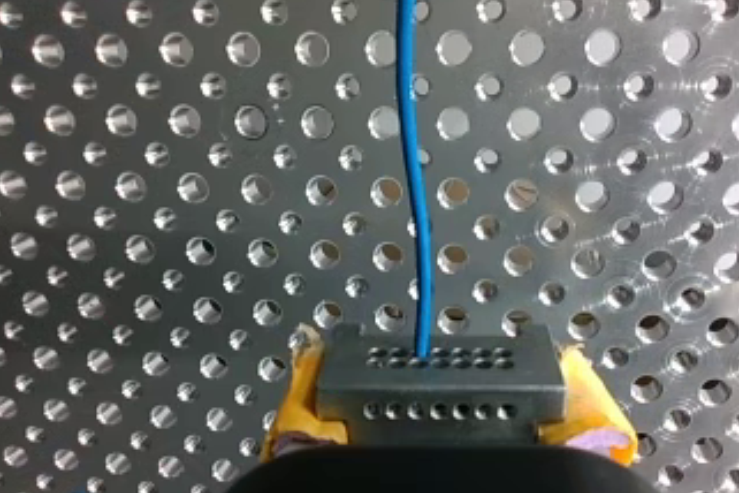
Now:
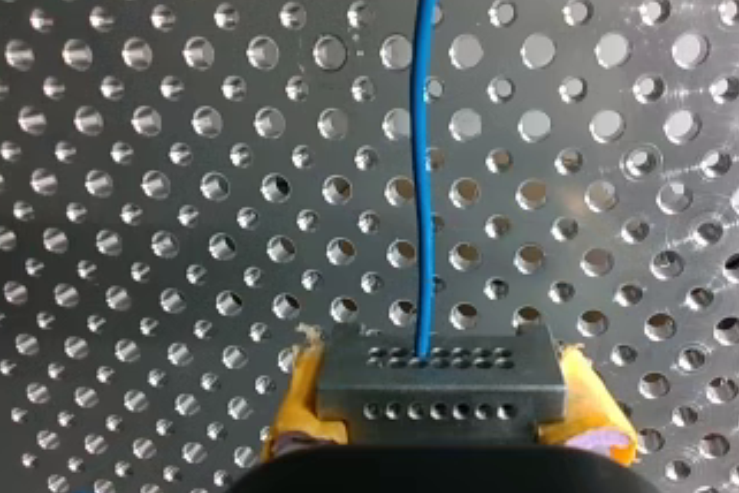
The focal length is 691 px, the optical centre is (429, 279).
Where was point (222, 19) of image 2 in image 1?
[200, 14]
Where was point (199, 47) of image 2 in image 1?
[176, 43]
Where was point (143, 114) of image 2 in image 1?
[118, 113]
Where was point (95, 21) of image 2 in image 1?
[67, 17]
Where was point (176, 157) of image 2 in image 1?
[152, 158]
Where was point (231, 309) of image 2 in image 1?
[209, 316]
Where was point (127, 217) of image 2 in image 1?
[100, 221]
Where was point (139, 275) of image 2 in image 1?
[112, 281]
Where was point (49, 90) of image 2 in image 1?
[17, 89]
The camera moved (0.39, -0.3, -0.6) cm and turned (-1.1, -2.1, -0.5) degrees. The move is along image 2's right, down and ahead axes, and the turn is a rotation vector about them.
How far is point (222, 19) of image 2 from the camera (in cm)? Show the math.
In image 1: (200, 14)
Lens distortion: small
With the camera's turn undone = (200, 14) rotated by (1.1, 2.1, 0.5) degrees = (229, 0)
Parallax in y = 0 - 19 = -19 px
Pixels from centre = 0 - 279 = -279 px
Depth = (focal length * move down - pixels from centre * move ahead) / parallax = (691 * (-0.3) - (-279) * (-0.6)) / (-19) = (-207.3 - 167.4) / (-19) = -374.7 / (-19) = 19.7 cm
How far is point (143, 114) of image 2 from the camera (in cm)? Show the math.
In image 1: (118, 113)
Lens distortion: small
With the camera's turn undone = (118, 113) rotated by (1.1, 2.1, 0.5) degrees = (148, 99)
Parallax in y = 99 - 114 = -15 px
Pixels from centre = 99 - 279 = -180 px
Depth = (focal length * move down - pixels from centre * move ahead) / parallax = (691 * (-0.3) - (-180) * (-0.6)) / (-15) = (-207.3 - 108) / (-15) = -315.3 / (-15) = 21.0 cm
